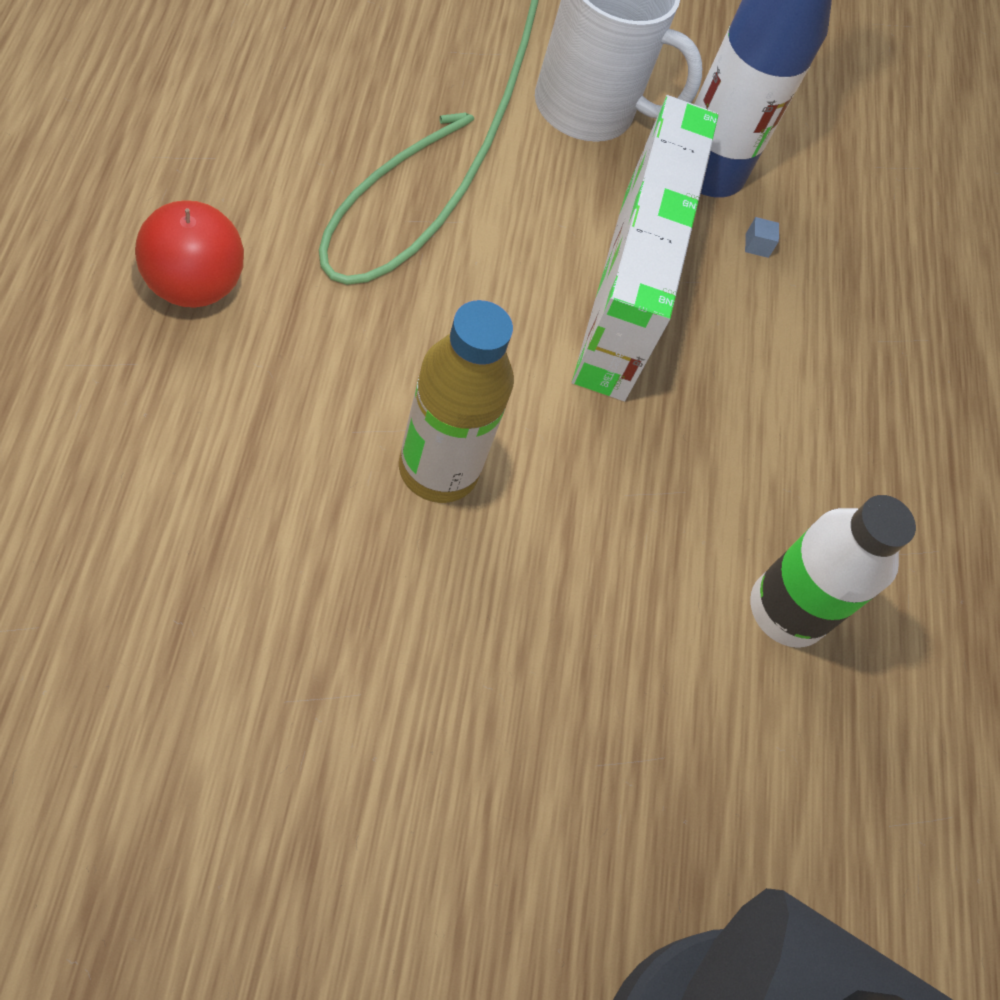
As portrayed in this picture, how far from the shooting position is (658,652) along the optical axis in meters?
0.656

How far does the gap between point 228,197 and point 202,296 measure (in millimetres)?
109

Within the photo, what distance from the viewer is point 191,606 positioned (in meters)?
0.613

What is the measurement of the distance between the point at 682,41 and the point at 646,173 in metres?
0.133

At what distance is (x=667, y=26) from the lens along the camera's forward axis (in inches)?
30.20

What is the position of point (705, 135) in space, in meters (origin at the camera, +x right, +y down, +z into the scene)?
(0.134, -0.238, 0.731)

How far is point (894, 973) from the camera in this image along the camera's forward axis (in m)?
0.442

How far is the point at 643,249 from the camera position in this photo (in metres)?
0.674

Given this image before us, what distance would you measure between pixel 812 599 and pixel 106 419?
16.45 inches

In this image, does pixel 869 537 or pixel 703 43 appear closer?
pixel 869 537

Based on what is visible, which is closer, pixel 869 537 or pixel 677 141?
pixel 869 537

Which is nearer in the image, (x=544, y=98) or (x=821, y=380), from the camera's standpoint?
(x=821, y=380)

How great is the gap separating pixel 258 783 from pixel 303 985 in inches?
3.94

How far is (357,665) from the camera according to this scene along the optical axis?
0.617 metres

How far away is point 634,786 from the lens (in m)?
0.616

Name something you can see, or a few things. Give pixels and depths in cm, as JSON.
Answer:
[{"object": "cube", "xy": [762, 237], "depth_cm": 80.2}]

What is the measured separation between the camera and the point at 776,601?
652mm

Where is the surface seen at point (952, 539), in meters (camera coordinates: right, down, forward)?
(0.297, 0.026, 0.736)
